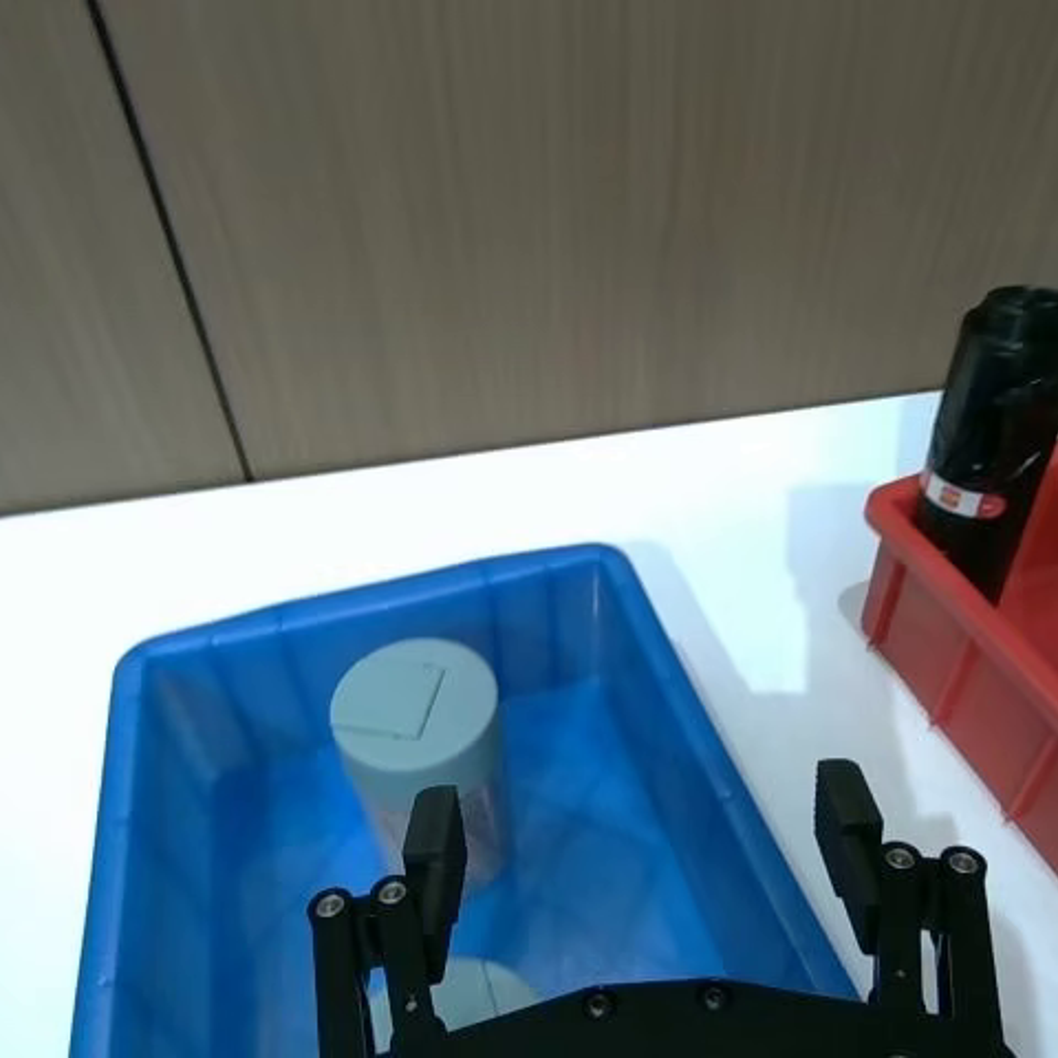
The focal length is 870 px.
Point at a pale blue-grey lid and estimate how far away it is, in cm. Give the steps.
Pixel: (415, 704)
Edges: (335, 742), (497, 700)
Size in the image = sqrt((497 - 335)^2 + (742 - 700)^2) = 167 px
True size ≈ 4.7 cm
Distance = focal length * true size / size in the image = 870 * 4.7 / 167 = 24.5 cm
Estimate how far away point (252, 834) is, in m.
0.31
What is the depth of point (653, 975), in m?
0.27
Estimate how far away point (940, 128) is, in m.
0.44
